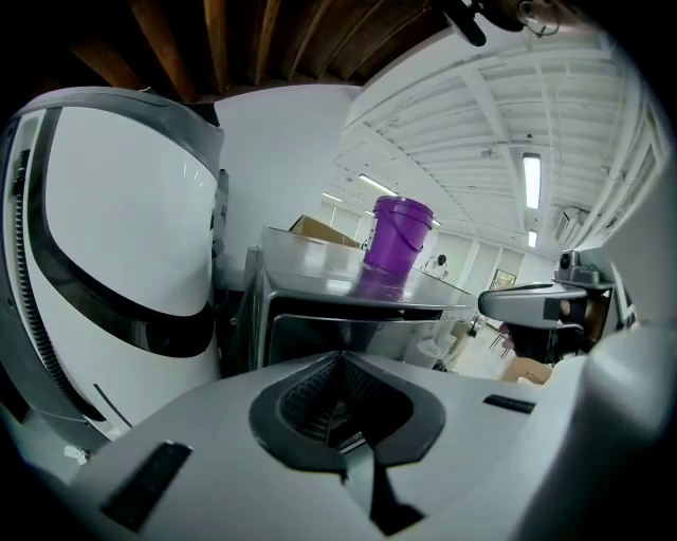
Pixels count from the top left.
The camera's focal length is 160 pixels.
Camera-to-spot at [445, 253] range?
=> 5.44 m.
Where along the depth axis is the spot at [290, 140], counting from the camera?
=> 1.15 m.
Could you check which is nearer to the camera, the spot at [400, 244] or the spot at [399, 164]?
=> The spot at [400, 244].
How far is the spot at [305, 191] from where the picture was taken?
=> 1.44 m.
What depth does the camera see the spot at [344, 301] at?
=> 0.12 m.
